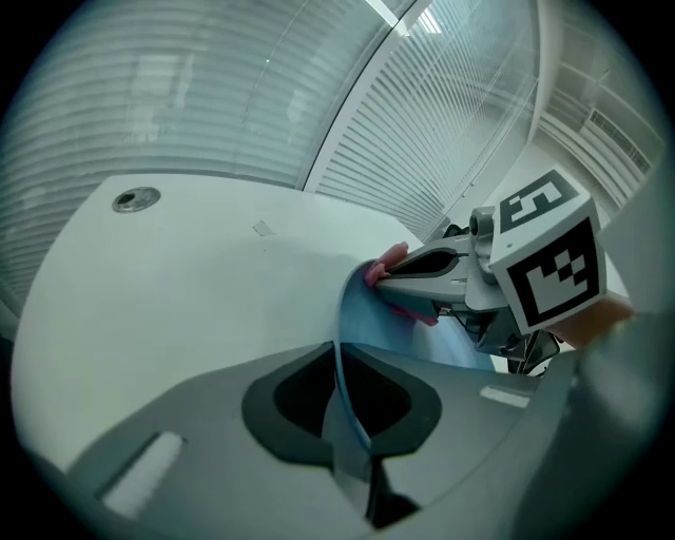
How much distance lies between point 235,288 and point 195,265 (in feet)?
0.139

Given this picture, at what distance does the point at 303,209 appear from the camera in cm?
26.8

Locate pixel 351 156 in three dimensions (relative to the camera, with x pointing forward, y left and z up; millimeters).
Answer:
(350, -35, 278)

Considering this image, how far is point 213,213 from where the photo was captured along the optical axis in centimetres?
15.7

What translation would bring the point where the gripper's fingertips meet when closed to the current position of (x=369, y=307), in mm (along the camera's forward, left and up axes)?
(48, -25, 13)

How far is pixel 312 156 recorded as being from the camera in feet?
0.998

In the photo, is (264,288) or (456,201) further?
(456,201)

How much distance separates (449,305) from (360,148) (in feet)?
1.330

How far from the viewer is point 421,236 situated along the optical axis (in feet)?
3.359

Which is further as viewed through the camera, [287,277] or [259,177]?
[259,177]

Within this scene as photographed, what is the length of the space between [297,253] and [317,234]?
0.204 feet

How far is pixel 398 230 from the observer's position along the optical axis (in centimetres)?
47.9

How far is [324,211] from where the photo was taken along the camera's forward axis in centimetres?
30.3

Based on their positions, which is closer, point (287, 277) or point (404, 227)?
point (287, 277)

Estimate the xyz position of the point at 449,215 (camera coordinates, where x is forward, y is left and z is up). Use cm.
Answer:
(106.8, -88.0, 40.9)

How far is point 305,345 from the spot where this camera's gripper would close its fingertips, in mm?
34

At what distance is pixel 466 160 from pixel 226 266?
1.122m

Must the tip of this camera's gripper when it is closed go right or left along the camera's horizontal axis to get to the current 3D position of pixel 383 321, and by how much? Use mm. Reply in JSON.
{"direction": "right", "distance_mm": 40}

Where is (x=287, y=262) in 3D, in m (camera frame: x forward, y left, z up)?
(0.165, 0.054, 0.006)

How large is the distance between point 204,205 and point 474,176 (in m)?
1.414

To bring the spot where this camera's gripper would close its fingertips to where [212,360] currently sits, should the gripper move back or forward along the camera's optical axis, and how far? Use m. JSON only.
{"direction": "back", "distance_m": 0.035}

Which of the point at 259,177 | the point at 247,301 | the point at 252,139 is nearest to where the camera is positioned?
the point at 247,301

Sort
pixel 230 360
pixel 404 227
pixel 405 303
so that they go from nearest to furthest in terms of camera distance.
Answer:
pixel 230 360 → pixel 405 303 → pixel 404 227

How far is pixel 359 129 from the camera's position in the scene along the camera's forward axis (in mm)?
300

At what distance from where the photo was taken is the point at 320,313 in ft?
0.462

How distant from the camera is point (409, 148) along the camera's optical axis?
0.410 metres
